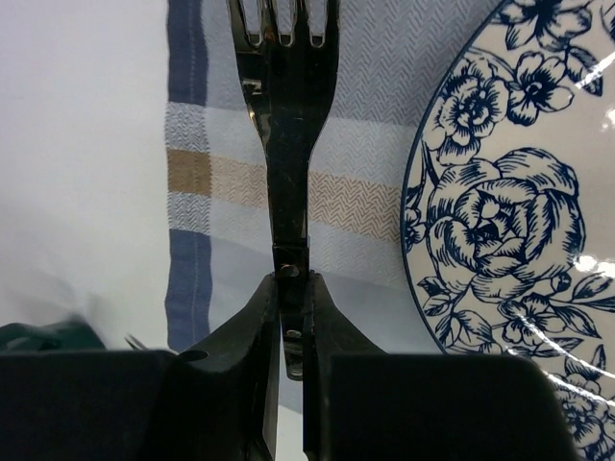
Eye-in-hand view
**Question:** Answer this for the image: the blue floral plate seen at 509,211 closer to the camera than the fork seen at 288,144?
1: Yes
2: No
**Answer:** 2

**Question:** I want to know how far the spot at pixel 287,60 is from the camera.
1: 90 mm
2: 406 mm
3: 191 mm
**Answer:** 1

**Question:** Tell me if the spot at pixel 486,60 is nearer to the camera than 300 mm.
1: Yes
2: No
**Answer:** 1

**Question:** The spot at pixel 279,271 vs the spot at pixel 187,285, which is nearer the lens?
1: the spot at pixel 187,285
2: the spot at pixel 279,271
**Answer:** 2

